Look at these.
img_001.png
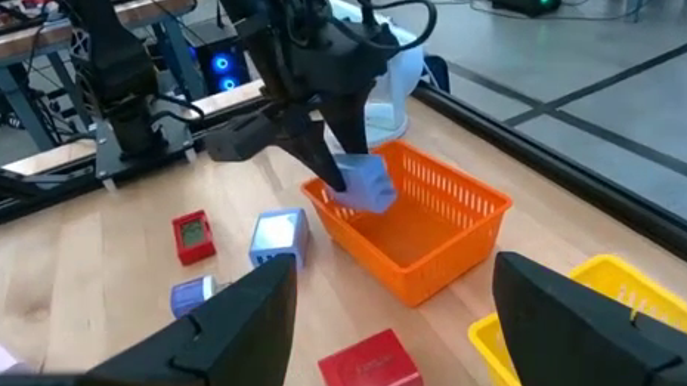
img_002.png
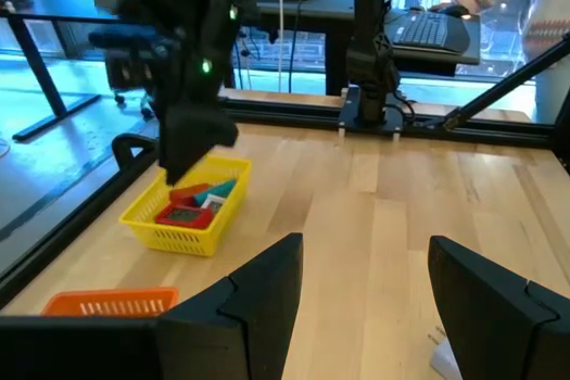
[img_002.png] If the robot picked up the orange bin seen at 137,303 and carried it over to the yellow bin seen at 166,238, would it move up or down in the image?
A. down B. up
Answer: B
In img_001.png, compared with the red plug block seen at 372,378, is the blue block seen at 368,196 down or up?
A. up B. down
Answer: A
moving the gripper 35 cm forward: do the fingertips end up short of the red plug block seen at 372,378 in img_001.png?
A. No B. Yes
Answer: A
